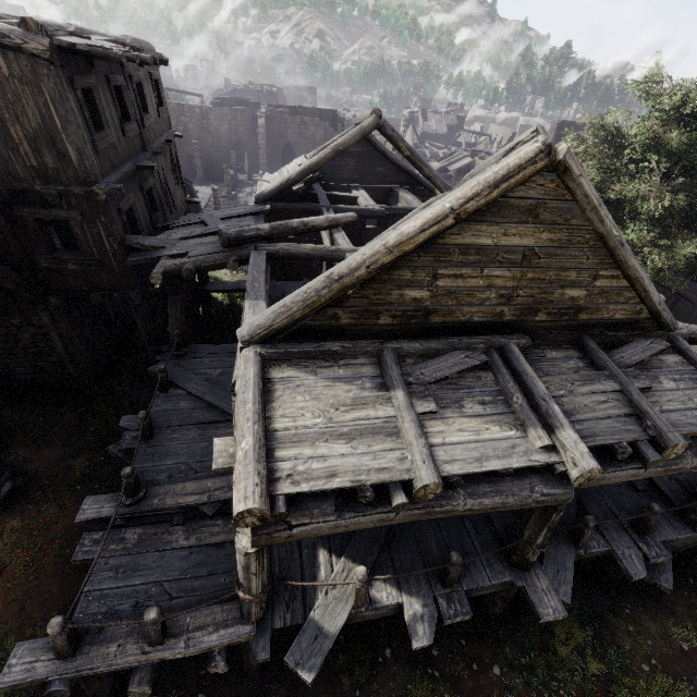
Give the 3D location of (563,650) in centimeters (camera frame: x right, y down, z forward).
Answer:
(405, 569, 656)

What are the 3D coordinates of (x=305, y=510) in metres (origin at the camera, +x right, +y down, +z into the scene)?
(-0.54, 2.02, 4.36)

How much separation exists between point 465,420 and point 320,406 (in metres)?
2.16

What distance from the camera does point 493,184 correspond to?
4.76 meters

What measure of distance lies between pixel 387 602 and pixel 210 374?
686 cm

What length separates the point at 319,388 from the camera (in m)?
5.27

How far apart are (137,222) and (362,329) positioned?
8.75 metres

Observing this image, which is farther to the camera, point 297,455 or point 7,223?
point 7,223

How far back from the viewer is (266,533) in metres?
4.21

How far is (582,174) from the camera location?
4953 millimetres

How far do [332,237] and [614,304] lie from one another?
24.4ft

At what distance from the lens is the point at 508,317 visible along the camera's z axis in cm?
632

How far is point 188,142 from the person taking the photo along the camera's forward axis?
36.6 m

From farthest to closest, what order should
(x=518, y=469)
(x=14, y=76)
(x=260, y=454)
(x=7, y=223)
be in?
(x=7, y=223), (x=14, y=76), (x=518, y=469), (x=260, y=454)

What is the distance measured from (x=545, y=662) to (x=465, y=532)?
9.00 ft

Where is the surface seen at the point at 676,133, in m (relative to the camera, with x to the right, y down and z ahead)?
(13.23, -8.67, 14.05)

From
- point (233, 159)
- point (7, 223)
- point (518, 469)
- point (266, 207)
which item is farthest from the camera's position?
point (233, 159)

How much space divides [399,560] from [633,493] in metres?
5.62

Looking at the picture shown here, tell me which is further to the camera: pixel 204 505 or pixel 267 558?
pixel 204 505

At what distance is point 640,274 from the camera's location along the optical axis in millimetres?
6215

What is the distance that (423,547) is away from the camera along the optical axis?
6293 mm

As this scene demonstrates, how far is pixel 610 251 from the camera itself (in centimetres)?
580

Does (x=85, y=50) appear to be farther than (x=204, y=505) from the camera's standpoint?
Yes
